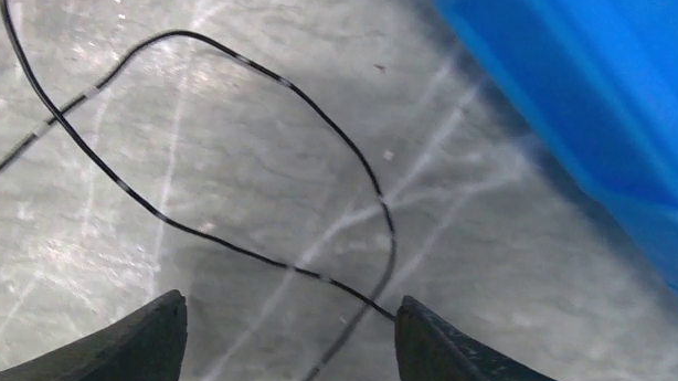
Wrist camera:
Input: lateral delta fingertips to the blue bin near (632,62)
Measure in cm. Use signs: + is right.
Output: 7.4
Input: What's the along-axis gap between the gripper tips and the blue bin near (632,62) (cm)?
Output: 1.3
